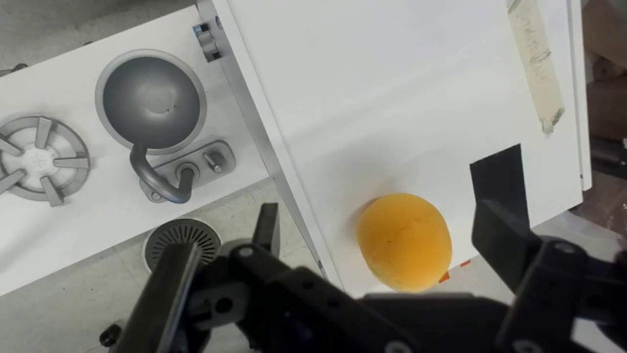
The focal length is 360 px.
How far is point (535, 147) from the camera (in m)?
0.31
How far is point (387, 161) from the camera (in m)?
0.28
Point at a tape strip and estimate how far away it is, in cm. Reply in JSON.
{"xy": [536, 63], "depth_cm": 28.3}
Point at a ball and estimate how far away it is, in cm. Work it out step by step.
Pixel: (404, 242)
Edges: (365, 260), (445, 223)
Size in pixels = sqrt((445 - 365)^2 + (260 - 223)^2) = 88 px
Actual size ≈ 6.1 cm
Distance = focal length * actual size / size in pixels = 360 * 6.1 / 88 = 25.0 cm
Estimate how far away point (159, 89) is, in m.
0.59
